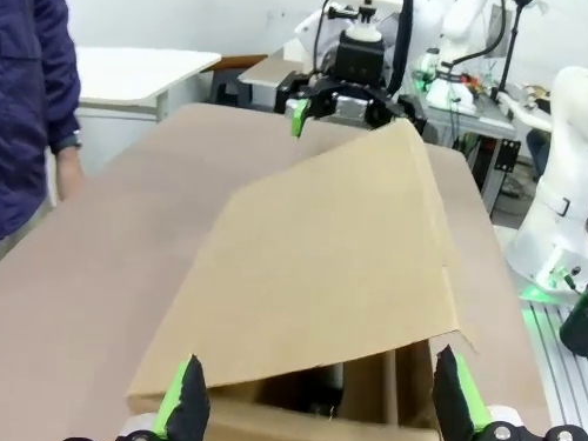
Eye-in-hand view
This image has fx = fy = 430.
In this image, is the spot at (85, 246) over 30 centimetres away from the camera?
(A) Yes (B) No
(A)
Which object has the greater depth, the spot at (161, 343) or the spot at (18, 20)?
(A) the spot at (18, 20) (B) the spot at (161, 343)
(A)
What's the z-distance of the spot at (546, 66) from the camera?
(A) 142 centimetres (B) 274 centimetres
(B)
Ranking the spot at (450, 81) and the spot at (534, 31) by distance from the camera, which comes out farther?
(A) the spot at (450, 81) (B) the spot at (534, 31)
(B)
